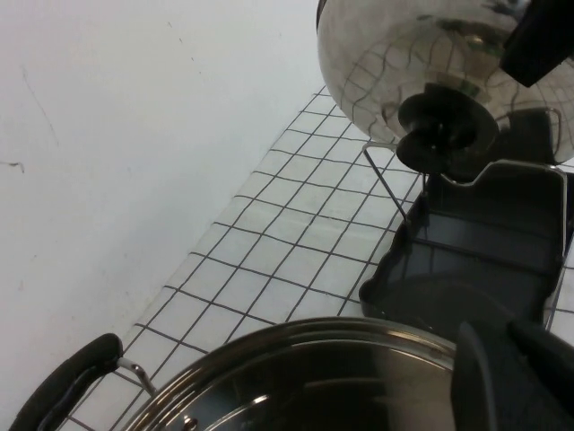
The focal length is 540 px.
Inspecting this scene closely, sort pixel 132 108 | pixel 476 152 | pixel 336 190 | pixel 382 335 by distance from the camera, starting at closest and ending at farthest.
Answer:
1. pixel 382 335
2. pixel 476 152
3. pixel 132 108
4. pixel 336 190

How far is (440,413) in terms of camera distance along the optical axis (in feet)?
0.917

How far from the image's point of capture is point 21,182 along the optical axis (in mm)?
377

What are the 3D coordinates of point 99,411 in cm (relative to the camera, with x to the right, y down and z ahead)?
(-15.5, 15.9, 46.0)

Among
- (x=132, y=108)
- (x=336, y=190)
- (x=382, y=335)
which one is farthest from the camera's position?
(x=336, y=190)

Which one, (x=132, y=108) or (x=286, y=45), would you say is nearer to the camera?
(x=132, y=108)

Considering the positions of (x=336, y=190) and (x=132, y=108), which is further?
(x=336, y=190)

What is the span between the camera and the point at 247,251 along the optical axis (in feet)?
1.915

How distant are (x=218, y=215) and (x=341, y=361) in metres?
0.355

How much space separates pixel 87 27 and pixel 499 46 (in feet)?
0.945

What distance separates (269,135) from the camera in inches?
27.53

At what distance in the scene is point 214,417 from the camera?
314 mm

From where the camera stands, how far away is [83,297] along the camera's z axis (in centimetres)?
46.1

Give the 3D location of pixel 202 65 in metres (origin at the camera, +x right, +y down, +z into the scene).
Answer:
(-0.081, -0.157, 0.544)

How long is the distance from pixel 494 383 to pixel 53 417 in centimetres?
25.5

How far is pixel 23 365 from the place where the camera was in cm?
41.9

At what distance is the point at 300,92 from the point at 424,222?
288mm

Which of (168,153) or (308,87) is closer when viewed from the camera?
(168,153)

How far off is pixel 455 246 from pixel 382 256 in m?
0.071

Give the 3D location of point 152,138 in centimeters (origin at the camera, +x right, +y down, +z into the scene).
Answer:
(-11.9, -7.7, 49.7)

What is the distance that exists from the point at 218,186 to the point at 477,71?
1.149 ft

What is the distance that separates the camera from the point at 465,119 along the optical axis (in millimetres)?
351

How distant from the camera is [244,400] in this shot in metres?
0.316
